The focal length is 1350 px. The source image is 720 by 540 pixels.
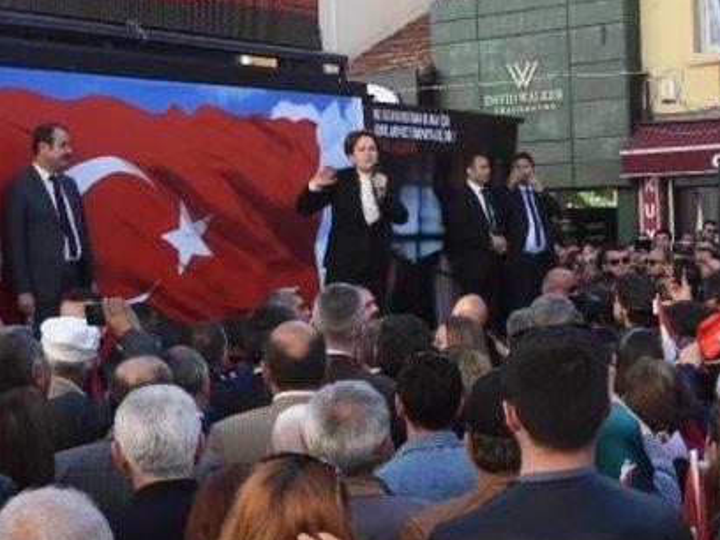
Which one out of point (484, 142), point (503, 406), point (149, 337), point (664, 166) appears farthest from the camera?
point (664, 166)

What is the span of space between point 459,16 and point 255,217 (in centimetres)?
1566

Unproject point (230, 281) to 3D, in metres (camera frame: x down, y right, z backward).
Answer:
(0.08, -0.91, -9.48)

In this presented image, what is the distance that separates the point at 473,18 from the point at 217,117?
1580 centimetres

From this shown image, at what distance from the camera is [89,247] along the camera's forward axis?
26.3 feet

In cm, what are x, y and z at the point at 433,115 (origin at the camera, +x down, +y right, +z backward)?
(-130, 62, -1138)

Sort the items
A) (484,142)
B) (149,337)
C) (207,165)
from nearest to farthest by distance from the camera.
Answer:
(149,337), (207,165), (484,142)

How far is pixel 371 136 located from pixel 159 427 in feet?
19.4

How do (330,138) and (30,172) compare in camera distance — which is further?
(330,138)

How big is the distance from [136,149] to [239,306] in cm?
144

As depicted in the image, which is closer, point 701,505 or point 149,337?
point 701,505

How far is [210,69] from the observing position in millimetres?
9240

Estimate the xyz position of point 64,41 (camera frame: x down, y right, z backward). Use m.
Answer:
(-1.53, -1.97, -8.95)

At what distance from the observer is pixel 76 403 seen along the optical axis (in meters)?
4.78

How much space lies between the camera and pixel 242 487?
94.6 inches

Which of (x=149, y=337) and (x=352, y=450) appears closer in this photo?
(x=352, y=450)

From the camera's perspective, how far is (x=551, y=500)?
2663mm

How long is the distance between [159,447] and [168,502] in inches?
5.5

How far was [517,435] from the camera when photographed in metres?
2.82

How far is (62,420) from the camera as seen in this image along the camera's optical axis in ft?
15.2

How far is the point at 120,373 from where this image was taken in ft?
14.7

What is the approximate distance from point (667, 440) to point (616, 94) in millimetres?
19137

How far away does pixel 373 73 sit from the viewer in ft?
84.3
